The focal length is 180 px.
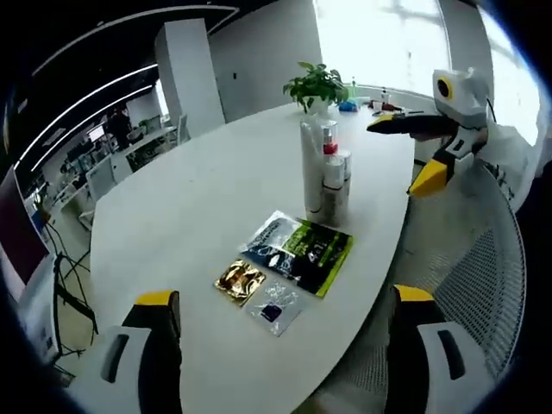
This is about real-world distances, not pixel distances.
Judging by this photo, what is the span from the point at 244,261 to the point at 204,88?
310.5 centimetres

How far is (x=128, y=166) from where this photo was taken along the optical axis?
163.2 centimetres

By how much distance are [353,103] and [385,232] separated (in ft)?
3.726

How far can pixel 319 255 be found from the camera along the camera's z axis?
273 mm

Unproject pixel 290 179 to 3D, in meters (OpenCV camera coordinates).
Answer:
(0.026, -0.069, 0.458)

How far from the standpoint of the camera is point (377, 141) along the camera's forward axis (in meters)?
0.616

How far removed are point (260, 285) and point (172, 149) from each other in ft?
3.430

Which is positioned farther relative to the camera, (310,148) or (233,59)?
(233,59)

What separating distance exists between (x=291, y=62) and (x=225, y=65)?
4.976 ft

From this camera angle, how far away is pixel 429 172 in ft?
0.413

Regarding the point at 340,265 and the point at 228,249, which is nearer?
the point at 340,265

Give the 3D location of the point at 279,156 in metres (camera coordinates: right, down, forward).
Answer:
(0.000, -0.164, 0.577)

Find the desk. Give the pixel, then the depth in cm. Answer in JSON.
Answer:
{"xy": [189, 208], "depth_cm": 42.7}

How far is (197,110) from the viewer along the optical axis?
2.418 metres

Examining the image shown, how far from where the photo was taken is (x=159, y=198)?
1.626ft

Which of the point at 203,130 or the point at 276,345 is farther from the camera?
the point at 203,130

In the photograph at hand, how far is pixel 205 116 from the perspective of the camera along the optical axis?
2569 millimetres

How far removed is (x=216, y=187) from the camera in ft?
1.588
